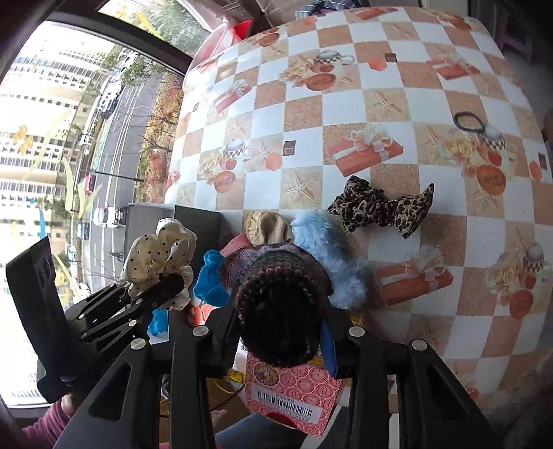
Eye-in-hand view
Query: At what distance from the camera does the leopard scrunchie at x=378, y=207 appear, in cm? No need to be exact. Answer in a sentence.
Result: The range from the camera to the leopard scrunchie at x=378, y=207 is 20 centimeters.
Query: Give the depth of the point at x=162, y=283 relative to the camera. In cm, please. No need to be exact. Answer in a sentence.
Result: The image puts the point at x=162, y=283 at a depth of 16 centimeters.
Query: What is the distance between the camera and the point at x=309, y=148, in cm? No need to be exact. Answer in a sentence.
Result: The range from the camera to the point at x=309, y=148 is 29 centimeters.
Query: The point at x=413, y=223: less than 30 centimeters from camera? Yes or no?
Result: Yes
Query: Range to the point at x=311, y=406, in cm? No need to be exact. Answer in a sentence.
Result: The estimated depth of the point at x=311, y=406 from the camera is 12 centimeters.
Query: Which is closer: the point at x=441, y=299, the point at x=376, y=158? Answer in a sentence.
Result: For the point at x=441, y=299 versus the point at x=376, y=158, closer to the camera is the point at x=441, y=299.
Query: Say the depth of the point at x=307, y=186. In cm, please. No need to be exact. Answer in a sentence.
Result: As far as I can tell, the point at x=307, y=186 is 29 centimeters from the camera.
